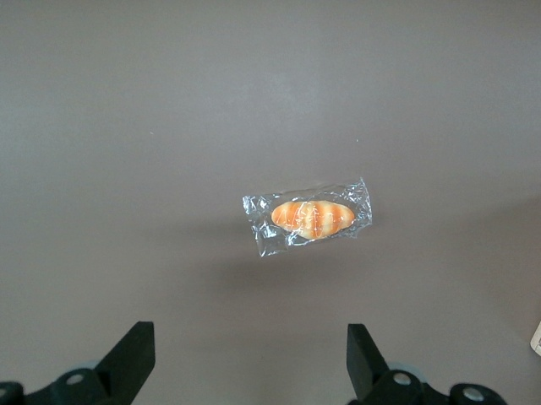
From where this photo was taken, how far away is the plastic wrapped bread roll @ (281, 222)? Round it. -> 22 inches, roughly.
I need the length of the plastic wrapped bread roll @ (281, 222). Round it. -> That's around 8 inches.
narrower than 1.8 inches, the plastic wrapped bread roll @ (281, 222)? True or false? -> false
